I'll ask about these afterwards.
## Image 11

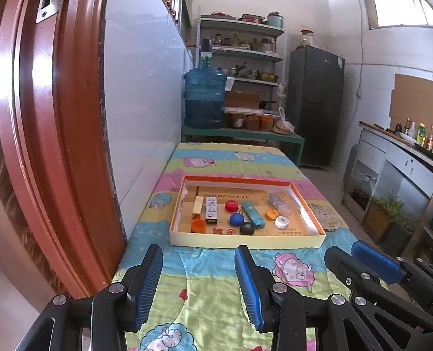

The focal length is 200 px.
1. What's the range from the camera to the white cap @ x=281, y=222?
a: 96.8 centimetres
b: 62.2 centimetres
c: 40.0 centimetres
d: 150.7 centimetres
c
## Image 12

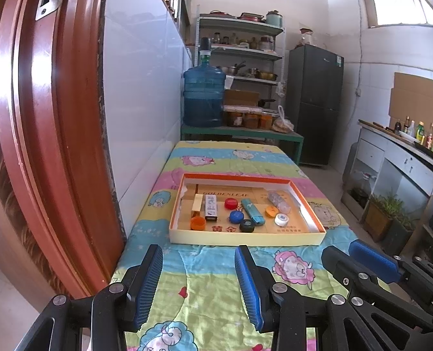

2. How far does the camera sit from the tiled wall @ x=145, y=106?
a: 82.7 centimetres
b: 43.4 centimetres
b
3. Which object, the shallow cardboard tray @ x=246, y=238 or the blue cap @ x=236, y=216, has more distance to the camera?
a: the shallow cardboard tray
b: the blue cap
b
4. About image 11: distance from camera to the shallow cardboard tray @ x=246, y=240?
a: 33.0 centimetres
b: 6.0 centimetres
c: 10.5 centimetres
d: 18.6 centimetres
a
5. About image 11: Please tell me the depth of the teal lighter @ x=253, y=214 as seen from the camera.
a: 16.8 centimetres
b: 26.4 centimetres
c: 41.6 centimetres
c
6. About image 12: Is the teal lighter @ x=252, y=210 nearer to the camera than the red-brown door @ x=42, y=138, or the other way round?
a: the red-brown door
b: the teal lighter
a
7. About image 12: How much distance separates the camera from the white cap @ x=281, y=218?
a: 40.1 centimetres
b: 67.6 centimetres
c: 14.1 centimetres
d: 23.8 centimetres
a
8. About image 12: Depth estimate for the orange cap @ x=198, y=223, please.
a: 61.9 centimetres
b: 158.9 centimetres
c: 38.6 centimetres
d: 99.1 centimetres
c
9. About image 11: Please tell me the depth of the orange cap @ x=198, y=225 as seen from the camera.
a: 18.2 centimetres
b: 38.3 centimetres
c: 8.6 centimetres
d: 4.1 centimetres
b
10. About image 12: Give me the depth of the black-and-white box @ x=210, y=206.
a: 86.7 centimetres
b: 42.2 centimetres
b
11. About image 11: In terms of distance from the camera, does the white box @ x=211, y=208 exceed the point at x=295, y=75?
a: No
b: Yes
a
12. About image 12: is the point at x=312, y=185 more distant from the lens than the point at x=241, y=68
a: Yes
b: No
b
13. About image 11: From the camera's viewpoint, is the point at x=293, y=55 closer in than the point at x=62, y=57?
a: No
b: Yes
a
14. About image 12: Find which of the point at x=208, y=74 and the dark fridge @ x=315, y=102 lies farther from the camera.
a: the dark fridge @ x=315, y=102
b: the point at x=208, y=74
a
